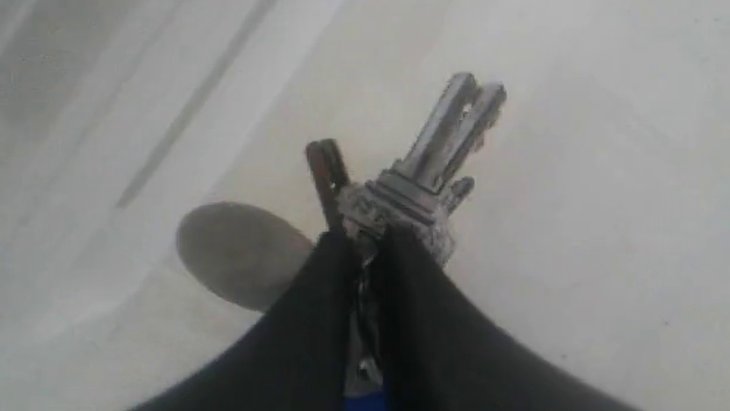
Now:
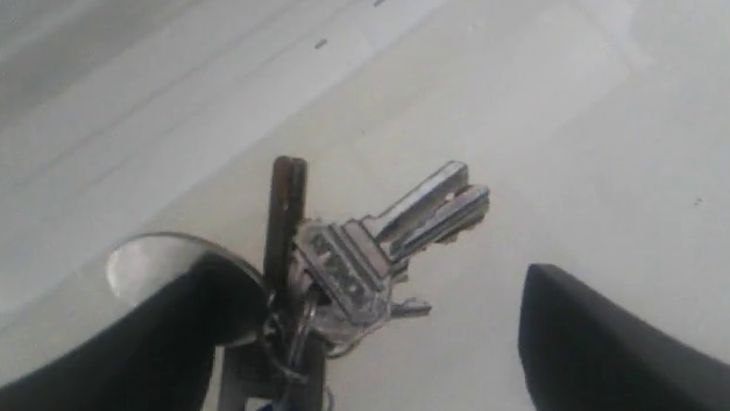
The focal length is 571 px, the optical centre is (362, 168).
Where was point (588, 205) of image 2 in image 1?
[616, 107]
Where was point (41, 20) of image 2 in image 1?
[68, 100]
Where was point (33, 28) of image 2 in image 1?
[64, 110]
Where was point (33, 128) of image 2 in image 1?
[91, 196]
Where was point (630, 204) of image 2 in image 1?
[658, 92]
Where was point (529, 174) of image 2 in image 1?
[547, 95]
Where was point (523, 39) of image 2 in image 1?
out of view
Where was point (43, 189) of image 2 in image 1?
[115, 245]
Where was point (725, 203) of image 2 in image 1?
out of view
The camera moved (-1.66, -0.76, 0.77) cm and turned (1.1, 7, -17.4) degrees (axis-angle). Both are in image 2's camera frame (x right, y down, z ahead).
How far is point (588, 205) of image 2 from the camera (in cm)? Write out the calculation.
Same point in image 1: (616, 107)
Lens distortion: small
With the camera's turn undone = (616, 107) rotated by (-1.1, -7, 17.4) degrees = (542, 185)
Shift in x = 542 - 588 = -46 px
Pixels from centre = 542 - 362 = 180 px
Depth = (focal length * move right - pixels from centre * move ahead) / shift = (571 * (-1.66) - 180 * 0.77) / (-46) = (-947.86 - 138.6) / (-46) = -1086.46 / (-46) = 23.6 cm
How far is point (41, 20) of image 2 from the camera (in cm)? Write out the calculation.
Same point in image 1: (68, 100)
Lens distortion: small
With the camera's turn undone = (68, 100) rotated by (-1.1, -7, 17.4) degrees = (11, 5)
Shift in x = 11 - 41 = -30 px
Pixels from centre = 11 - 362 = -351 px
Depth = (focal length * move right - pixels from centre * move ahead) / shift = (571 * (-1.66) - (-351) * 0.77) / (-30) = (-947.86 - (-270.27)) / (-30) = -677.59 / (-30) = 22.6 cm
